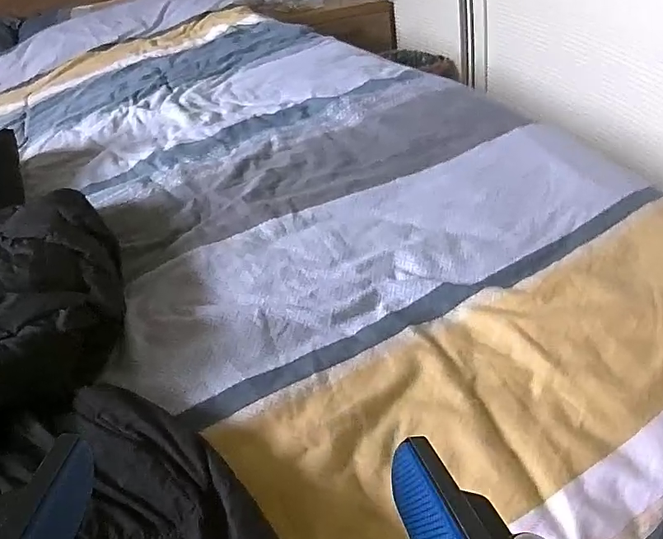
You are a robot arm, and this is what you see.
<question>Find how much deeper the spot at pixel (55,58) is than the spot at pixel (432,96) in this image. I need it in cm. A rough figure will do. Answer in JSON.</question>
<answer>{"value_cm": 53}</answer>
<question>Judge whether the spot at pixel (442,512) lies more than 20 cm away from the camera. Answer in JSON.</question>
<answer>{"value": false}</answer>
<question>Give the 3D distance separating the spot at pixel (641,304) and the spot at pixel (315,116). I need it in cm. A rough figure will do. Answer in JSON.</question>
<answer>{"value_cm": 48}</answer>
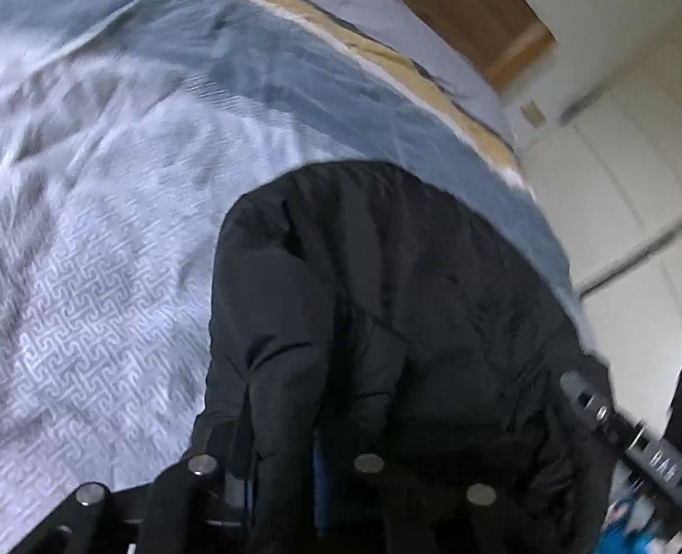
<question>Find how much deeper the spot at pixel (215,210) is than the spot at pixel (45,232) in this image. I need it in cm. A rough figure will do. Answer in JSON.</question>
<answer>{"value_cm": 7}</answer>
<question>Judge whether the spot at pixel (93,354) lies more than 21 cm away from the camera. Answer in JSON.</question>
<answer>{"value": false}</answer>
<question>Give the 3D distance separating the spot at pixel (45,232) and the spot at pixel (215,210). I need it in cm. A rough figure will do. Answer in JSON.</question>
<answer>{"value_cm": 9}</answer>
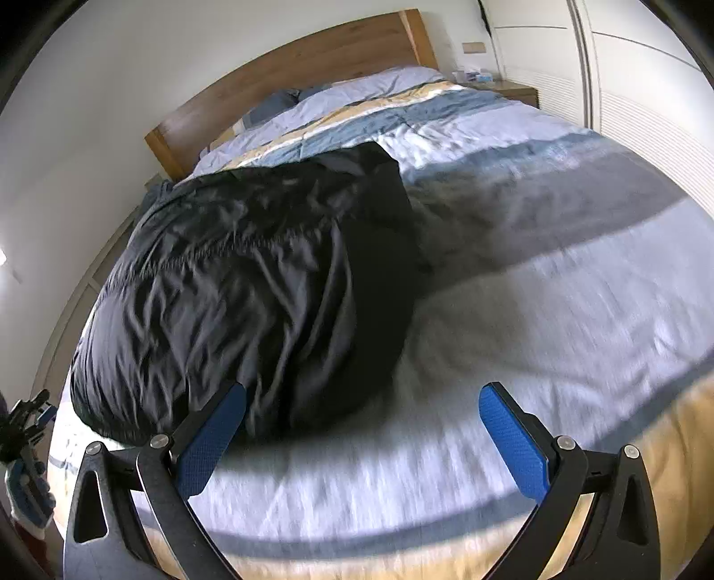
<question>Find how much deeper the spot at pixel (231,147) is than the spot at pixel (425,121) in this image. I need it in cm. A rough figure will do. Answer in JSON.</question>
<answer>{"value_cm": 51}</answer>
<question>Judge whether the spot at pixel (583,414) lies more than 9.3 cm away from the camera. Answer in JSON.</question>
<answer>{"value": true}</answer>
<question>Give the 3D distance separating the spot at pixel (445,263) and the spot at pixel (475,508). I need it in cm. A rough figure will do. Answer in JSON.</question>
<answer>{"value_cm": 21}</answer>
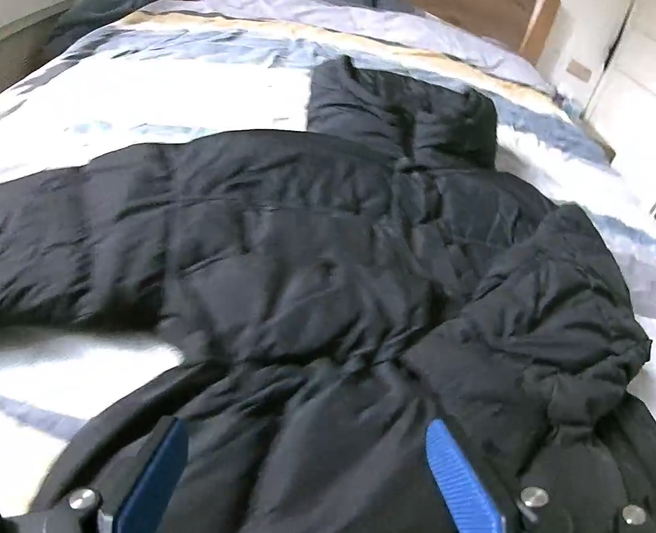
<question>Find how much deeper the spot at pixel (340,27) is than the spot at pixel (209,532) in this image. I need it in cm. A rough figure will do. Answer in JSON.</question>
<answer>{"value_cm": 101}</answer>
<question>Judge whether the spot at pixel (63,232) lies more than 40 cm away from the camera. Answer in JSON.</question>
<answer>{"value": false}</answer>
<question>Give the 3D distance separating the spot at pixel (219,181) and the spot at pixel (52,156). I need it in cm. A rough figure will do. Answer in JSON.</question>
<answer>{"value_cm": 28}</answer>
